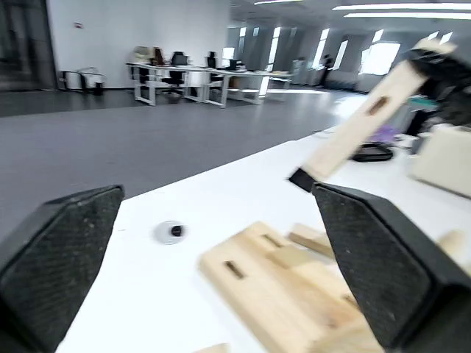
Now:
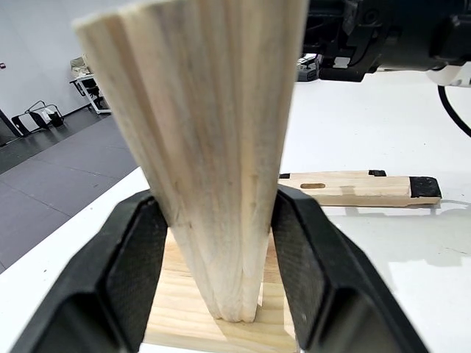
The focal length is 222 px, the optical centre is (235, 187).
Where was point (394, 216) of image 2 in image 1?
hidden
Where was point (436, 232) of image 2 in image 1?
out of view
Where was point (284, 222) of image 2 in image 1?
on the gripper
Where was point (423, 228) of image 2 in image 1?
out of view
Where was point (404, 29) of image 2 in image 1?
out of view
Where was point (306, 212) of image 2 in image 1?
on the gripper
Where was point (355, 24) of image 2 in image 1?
out of view
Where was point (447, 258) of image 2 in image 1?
out of view
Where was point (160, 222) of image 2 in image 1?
on the gripper
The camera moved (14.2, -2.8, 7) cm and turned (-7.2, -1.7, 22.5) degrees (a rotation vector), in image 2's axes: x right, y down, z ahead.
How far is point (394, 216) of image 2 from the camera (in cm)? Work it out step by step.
Same point in image 1: hidden, so can't triangulate
Depth ≈ 25.1 cm
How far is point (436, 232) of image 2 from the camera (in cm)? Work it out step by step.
Same point in image 1: out of view, so can't triangulate
Depth ≈ 22.4 cm
